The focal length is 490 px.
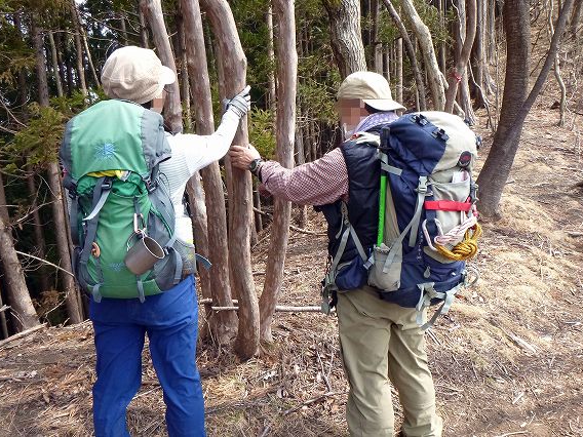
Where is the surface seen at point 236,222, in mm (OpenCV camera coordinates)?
(-346, 23, 3056)

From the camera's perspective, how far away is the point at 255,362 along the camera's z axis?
10.9ft

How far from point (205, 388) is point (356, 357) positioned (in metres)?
1.16

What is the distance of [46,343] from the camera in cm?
421

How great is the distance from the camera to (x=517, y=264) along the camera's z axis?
5429mm

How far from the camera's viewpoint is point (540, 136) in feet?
37.7

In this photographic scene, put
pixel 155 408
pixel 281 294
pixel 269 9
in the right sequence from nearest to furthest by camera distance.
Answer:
pixel 155 408
pixel 281 294
pixel 269 9

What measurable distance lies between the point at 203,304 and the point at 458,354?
6.67 ft

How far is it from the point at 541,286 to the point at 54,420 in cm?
463

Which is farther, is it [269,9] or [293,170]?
[269,9]

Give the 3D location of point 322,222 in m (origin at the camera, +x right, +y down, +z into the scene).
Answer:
(0.53, 0.06, 8.33)

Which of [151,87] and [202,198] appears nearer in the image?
[151,87]

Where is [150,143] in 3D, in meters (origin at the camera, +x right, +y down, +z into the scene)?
(-0.57, -0.30, 1.95)

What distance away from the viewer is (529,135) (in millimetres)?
11514

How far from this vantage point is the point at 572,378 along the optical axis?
3.75 meters

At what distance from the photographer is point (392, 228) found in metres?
2.24

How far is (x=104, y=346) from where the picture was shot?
2.17 meters

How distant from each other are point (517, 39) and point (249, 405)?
5780 mm

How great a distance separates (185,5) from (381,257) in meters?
1.86

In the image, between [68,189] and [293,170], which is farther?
[293,170]

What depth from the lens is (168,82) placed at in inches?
87.1

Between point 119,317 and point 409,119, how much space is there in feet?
5.14

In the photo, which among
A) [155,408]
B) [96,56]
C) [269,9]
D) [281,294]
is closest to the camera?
[155,408]
